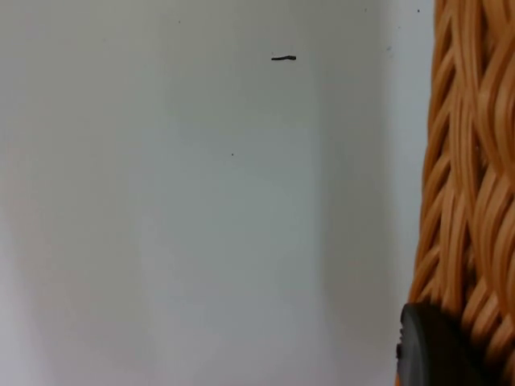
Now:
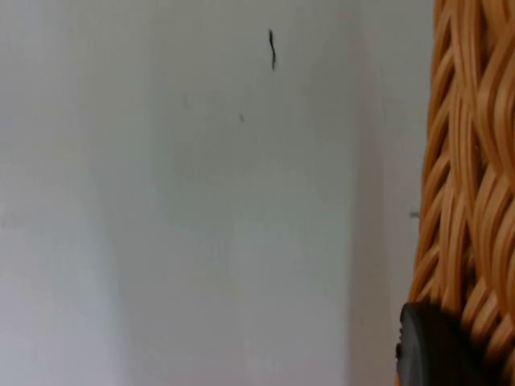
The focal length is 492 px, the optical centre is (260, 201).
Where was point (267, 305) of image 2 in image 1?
[143, 138]
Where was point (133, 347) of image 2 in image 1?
[16, 165]
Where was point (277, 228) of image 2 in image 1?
[146, 65]
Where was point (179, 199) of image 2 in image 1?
[47, 27]
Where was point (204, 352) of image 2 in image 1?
[86, 176]
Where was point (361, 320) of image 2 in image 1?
[235, 159]
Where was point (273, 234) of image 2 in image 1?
[142, 70]
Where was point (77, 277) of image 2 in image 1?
out of view
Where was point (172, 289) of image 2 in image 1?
[49, 114]
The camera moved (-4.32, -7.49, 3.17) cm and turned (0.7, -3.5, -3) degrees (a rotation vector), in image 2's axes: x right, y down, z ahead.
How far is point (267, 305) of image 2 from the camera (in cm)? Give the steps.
In image 1: (143, 138)
Lens distortion: small
Corrected for the turn = (143, 138) rotated by (-0.7, 3.5, 3) degrees = (178, 140)
Shift in y = 140 - 305 = -165 px
Pixels from centre = 140 - 201 = -61 px
Depth = (focal length · move down - pixels from centre · move ahead) / shift = (492 · (-7.49) - (-61) · 3.17) / (-165) = (-3685.08 - (-193.37)) / (-165) = -3491.71 / (-165) = 21.2 cm
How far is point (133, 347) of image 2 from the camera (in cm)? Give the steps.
In image 1: (16, 165)
Lens distortion: small
Corrected for the turn = (16, 165) rotated by (-0.7, 3.5, 3) degrees = (55, 160)
Shift in y = 160 - 347 = -187 px
Pixels from centre = 160 - 201 = -41 px
Depth = (focal length · move down - pixels from centre · move ahead) / shift = (492 · (-7.49) - (-41) · 3.17) / (-187) = (-3685.08 - (-129.97)) / (-187) = -3555.11 / (-187) = 19.0 cm
